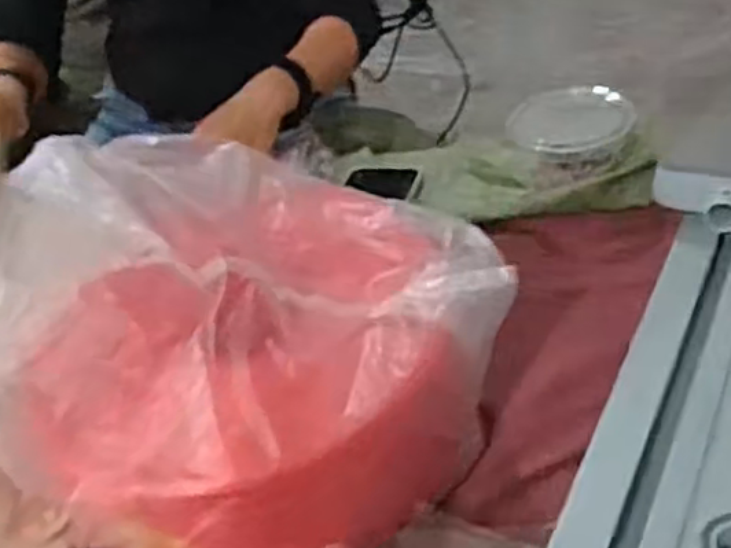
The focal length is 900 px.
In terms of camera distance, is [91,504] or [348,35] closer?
[91,504]

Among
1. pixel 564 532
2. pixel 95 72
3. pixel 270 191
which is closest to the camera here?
pixel 564 532

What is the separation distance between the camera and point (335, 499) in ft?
1.71

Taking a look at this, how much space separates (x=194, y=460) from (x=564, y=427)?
27.8 centimetres

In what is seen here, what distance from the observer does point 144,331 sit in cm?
49.9

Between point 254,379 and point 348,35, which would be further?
point 348,35

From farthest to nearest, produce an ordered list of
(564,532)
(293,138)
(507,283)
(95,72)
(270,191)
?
1. (95,72)
2. (293,138)
3. (270,191)
4. (507,283)
5. (564,532)

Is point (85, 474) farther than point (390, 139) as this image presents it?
No

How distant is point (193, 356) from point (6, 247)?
11.2 centimetres

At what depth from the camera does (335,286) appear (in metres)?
0.56

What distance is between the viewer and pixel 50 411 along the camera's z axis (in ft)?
1.64

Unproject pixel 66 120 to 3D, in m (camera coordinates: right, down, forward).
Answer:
(-0.417, -0.217, 1.314)

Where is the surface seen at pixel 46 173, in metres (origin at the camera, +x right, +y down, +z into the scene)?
(-0.178, -0.056, 0.525)

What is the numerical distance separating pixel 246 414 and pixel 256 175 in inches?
8.21

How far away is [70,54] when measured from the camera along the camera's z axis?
4.247 feet

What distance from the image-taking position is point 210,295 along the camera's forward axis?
0.52 meters

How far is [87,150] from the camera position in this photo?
22.44 inches

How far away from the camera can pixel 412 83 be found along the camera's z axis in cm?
263.3

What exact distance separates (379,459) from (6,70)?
2.495 feet

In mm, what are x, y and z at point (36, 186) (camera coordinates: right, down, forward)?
(-179, -48, 514)

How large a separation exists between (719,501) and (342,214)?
31.0 centimetres

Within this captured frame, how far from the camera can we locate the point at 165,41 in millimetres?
1327

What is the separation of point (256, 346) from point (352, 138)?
1.987 ft
